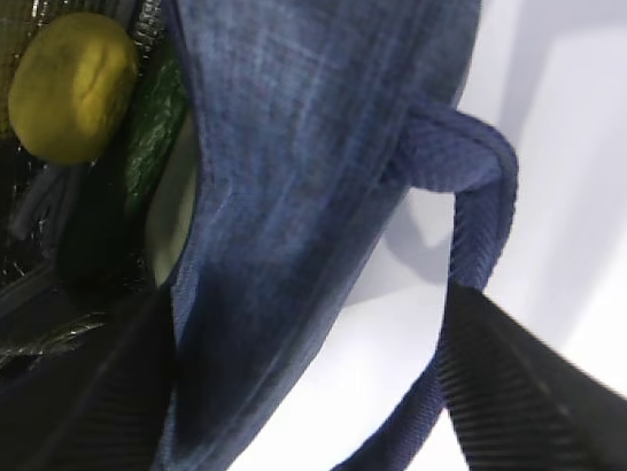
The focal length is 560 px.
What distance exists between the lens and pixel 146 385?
0.10m

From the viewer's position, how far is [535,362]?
0.291 ft

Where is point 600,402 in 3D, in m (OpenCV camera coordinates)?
(0.039, 0.023, 0.078)

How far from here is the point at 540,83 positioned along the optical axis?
0.730 ft

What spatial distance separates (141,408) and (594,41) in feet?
0.67

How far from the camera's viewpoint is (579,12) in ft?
0.70

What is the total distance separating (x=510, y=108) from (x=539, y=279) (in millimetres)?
70

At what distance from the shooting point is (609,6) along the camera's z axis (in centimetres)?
21.0

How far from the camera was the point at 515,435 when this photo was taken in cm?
8.7

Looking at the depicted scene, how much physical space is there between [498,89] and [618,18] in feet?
0.16

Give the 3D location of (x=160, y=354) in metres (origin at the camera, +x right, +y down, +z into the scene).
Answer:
(-0.030, 0.023, 0.110)

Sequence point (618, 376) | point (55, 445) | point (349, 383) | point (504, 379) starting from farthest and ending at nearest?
1. point (349, 383)
2. point (618, 376)
3. point (504, 379)
4. point (55, 445)

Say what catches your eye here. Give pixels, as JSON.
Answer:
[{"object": "strap handle", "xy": [473, 208]}]

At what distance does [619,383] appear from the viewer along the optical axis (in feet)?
0.70

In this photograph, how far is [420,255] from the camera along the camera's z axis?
24.9 centimetres

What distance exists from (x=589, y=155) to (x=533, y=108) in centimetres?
2.8

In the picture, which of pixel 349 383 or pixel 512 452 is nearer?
pixel 512 452

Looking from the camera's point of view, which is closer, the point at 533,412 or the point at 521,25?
the point at 533,412
